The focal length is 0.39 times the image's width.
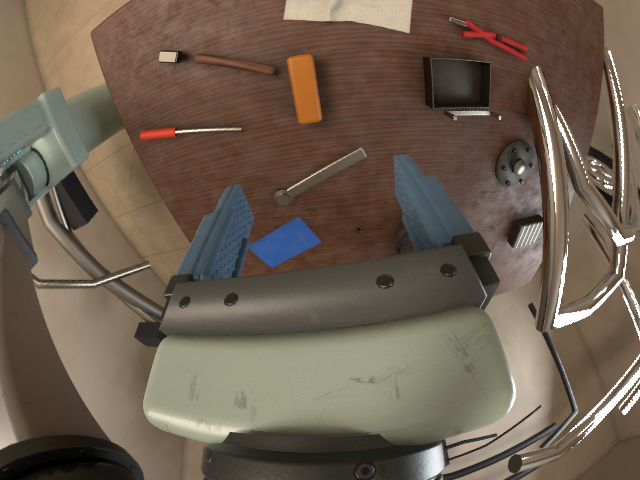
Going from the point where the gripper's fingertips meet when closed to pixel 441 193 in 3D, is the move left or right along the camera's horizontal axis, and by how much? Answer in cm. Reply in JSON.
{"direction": "right", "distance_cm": 5.5}

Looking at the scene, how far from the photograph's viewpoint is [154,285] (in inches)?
78.56

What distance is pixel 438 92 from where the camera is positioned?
50.0cm

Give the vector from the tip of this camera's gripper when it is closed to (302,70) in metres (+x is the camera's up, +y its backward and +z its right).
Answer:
(0.317, -0.277, -0.035)

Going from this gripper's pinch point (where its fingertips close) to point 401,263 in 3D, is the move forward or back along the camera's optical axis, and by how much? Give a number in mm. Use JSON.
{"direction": "back", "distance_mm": 85}

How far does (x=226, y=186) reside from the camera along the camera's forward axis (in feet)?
2.174

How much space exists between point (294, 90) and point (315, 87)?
45 mm

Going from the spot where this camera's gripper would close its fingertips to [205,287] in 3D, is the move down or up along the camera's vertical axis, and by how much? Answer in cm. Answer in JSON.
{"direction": "down", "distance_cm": 4.8}

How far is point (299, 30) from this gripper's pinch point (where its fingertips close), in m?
0.496

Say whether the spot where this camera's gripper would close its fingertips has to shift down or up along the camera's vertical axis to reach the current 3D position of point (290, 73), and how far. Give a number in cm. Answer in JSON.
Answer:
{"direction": "up", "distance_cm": 31.4}

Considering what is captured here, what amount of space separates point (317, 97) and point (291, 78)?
0.231ft

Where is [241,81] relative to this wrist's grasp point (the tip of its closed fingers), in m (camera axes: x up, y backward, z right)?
(0.335, -0.324, -0.181)

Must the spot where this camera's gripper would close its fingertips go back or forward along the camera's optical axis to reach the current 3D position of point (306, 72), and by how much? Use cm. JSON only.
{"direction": "forward", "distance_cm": 28.1}

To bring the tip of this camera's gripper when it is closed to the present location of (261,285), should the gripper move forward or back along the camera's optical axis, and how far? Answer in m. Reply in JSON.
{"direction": "back", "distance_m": 0.081}

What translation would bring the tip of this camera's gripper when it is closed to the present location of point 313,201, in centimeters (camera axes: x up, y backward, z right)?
(8.0, -56.8, -1.8)

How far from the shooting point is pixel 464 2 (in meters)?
0.324

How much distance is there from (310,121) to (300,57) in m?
0.148

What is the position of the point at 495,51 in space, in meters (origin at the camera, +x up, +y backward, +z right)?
(0.501, -0.402, 0.466)

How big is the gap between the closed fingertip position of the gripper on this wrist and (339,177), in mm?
540

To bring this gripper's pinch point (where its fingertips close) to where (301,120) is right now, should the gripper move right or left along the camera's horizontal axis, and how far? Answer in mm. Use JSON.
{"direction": "left", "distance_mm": 40}
